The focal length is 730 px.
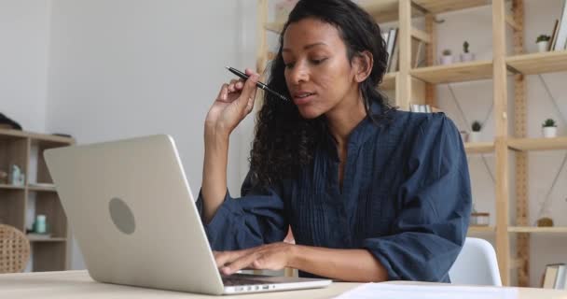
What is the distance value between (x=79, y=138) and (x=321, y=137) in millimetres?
3481

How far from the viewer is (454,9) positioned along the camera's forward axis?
3361mm

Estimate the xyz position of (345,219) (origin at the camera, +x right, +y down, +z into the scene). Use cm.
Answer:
(13, 14, 148)

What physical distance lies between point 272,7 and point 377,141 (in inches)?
99.4

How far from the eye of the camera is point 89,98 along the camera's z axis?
4.75m

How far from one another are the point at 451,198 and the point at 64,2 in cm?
428

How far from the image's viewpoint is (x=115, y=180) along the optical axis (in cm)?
101

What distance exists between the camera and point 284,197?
5.27 ft

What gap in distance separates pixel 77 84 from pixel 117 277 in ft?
12.9

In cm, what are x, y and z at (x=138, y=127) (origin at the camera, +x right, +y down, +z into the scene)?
(-89, -13, 444)

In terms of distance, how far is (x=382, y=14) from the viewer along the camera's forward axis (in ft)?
11.3

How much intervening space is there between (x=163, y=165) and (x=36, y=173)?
4.25m

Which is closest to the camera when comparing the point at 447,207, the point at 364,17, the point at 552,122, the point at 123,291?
the point at 123,291

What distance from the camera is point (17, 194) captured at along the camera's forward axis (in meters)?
4.53

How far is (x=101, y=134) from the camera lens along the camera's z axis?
4652mm

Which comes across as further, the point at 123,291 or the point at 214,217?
the point at 214,217

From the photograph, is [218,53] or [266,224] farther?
[218,53]

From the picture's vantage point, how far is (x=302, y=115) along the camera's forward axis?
5.10 feet

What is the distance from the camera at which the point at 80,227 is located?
116 cm

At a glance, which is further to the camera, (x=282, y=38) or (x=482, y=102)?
(x=482, y=102)

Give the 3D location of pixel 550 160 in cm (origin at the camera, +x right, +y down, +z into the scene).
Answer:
(114, 5, 310)

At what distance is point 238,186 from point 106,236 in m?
2.77

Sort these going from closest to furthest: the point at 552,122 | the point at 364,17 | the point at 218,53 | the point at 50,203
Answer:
the point at 364,17
the point at 552,122
the point at 218,53
the point at 50,203
